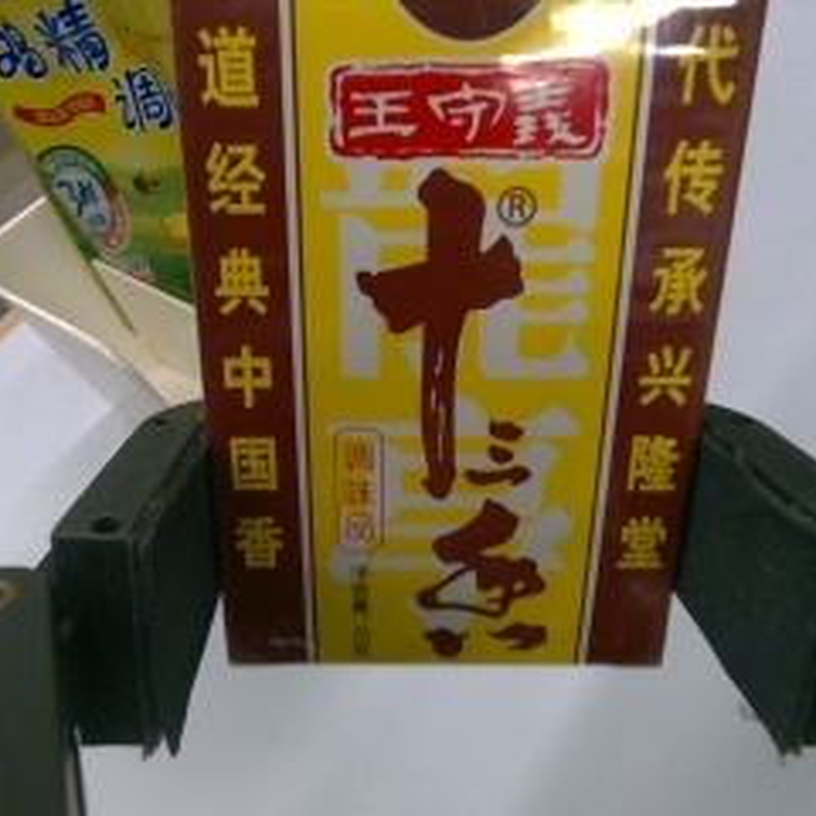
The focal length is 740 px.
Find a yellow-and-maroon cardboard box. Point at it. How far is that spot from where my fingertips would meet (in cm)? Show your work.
Where the fingertips would meet: at (427, 457), depth ≈ 11.4 cm
Yellow-and-maroon cardboard box: at (467, 161), depth ≈ 7.3 cm
Forward = object depth - fingertip depth = 7.3 - 11.4 = -4.1 cm
Right of the fingertips ≈ 0.1 cm
Down from the fingertips ≈ -3.2 cm
Distance = sqrt(forward^2 + right^2 + down^2) = sqrt((-4.1)^2 + 0.1^2 + (-3.2)^2) = 5.2 cm
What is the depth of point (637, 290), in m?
0.077
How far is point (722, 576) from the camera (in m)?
0.078
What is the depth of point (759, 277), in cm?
27.6
